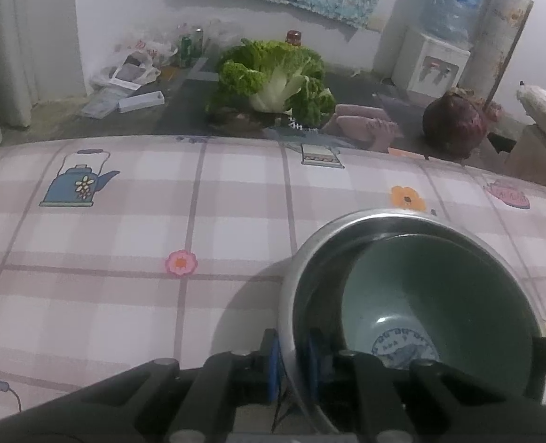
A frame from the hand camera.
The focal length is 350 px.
The camera sees point 296,222 at a depth of 26.1 cm.
The range from the camera to point 127,71 is 139.9 cm.
The photo places point 88,68 at a depth of 125.7 cm.
A string stretched from point 88,68 to point 447,353 would measure 159.0 cm.
The photo places point 447,353 at a depth of 18.9 cm.
The distance between the lens and point 192,330 is 19.4 cm.
